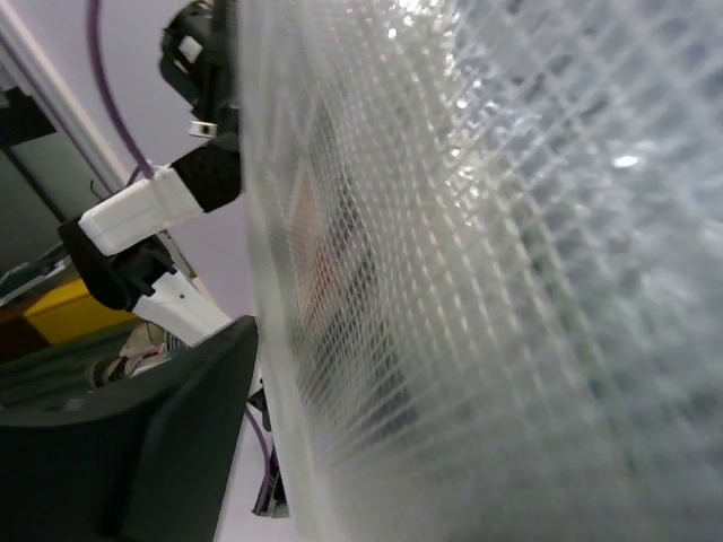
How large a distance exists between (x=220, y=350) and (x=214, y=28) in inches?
11.13

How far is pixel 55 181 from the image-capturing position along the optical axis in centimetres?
320.8

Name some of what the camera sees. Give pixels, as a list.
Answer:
- mesh pouch [475, 282]

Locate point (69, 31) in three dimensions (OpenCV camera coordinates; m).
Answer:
(-0.454, -0.383, 0.679)

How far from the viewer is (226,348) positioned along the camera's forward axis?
0.363ft

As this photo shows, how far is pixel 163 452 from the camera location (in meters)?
0.072

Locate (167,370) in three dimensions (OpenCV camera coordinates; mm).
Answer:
(-42, 20, 94)

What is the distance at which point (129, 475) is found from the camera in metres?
0.062

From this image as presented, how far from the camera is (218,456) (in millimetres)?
99

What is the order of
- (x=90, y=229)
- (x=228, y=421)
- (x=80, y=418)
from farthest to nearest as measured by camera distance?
(x=90, y=229), (x=228, y=421), (x=80, y=418)

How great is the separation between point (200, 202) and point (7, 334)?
393.2 centimetres

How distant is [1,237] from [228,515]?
4.077 metres

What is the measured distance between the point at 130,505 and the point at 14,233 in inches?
160.76

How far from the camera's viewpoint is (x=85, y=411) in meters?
0.068

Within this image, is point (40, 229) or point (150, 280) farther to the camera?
point (40, 229)

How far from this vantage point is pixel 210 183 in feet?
1.365

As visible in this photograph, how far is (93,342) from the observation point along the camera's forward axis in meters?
3.292

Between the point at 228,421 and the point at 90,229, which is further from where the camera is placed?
the point at 90,229
